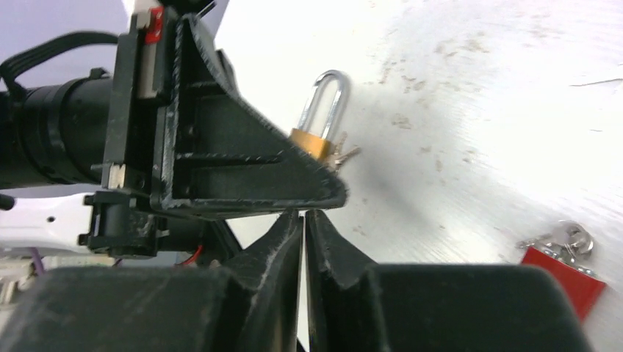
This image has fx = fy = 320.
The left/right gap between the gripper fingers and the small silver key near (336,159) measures 0.029 metres to the right.
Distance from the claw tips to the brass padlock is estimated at 0.184 metres.
